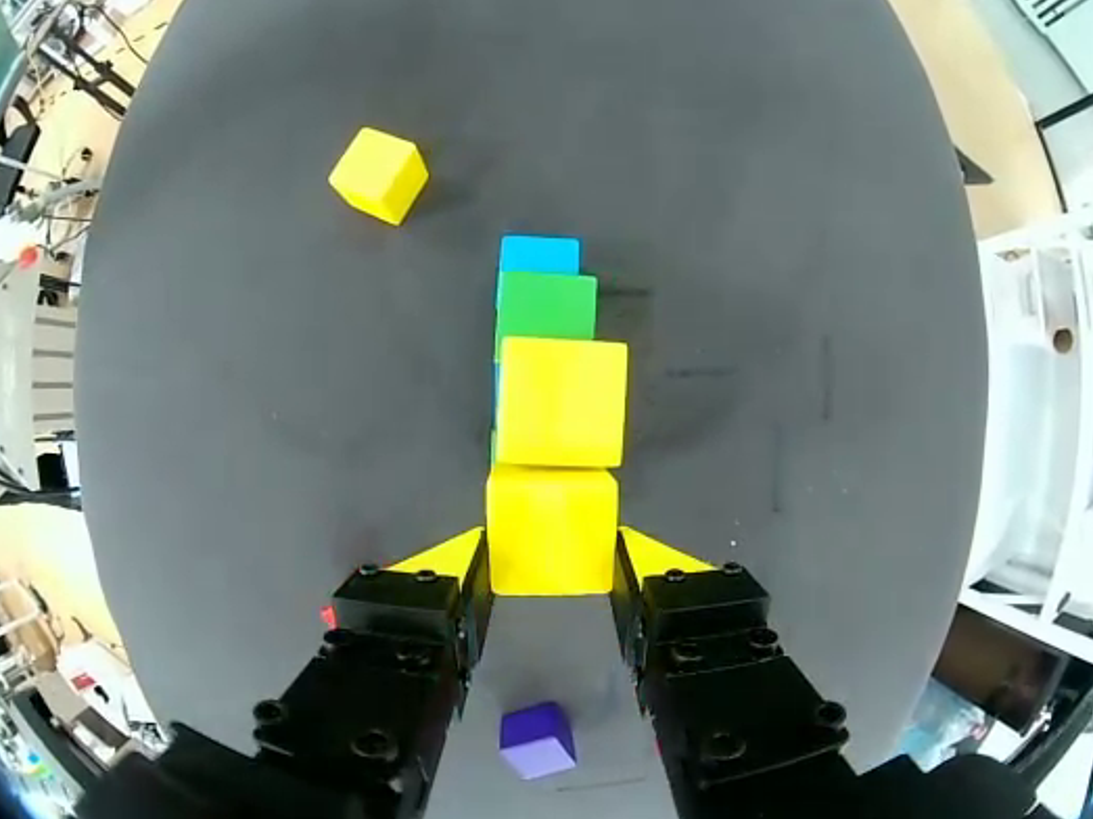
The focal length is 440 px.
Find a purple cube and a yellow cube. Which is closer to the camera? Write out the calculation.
Purple cube: at (538, 740), depth ≈ 16.0 cm
Yellow cube: at (550, 527), depth ≈ 9.8 cm
Compare the depths: 9.8 < 16.0
Closer: yellow cube
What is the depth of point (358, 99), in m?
0.186
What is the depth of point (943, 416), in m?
0.205
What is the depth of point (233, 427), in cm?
17.8
